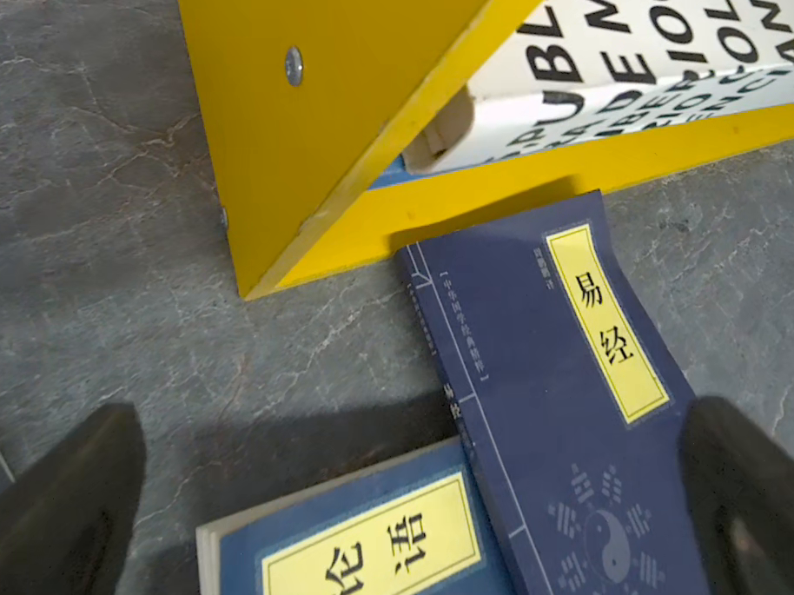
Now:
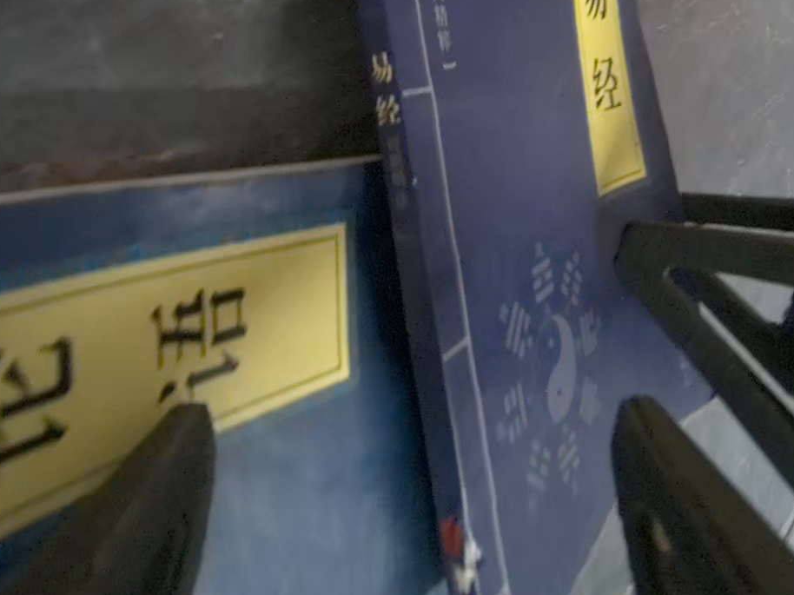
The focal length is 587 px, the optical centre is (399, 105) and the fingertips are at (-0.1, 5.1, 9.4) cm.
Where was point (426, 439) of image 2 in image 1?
[518, 593]
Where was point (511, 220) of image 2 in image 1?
[549, 453]
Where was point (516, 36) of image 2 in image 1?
[529, 342]
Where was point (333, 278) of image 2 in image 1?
[461, 503]
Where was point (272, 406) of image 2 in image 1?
[445, 575]
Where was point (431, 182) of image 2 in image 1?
[485, 443]
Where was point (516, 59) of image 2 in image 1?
[532, 355]
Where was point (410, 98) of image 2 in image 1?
[464, 402]
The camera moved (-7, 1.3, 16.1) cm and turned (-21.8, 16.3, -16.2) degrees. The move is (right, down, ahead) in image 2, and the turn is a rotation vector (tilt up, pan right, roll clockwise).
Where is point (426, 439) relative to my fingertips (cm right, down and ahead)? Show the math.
In image 1: (518, 593)
Lens distortion: small, but non-square pixels can throw off triangulation
Depth ≈ 12.1 cm
Right of the camera ≈ 0.6 cm
Down from the camera ≈ 6.5 cm
Offset = (right, down, depth) − fingertips = (0.6, 6.5, 12.1) − (-0.1, 5.1, 9.4) = (0.7, 1.4, 2.7) cm
Between the fingers? no
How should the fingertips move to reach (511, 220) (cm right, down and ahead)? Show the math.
In image 1: (549, 453)
Lens distortion: small
Corrected for the turn = (549, 453) rotated by (21.8, -16.3, 16.2) degrees = (312, 197)
Disparity in x = 312 − 511 = -199 px
Pixels from centre = 312 − 399 = -87 px
Depth = (focal length × move right − pixels from centre × move ahead) ÷ disparity = (587 × (-7) − (-87) × 16.1) ÷ (-199) = (-4109 − (-1400.7)) ÷ (-199) = -2708.3 ÷ (-199) = 13.6 cm
Right of the camera ≈ 2.6 cm
Down from the camera ≈ 2.5 cm
Offset = (right, down, depth) − fingertips = (2.6, 2.5, 13.6) − (-0.1, 5.1, 9.4) = (2.7, -2.6, 4.2) cm
Between the fingers? no
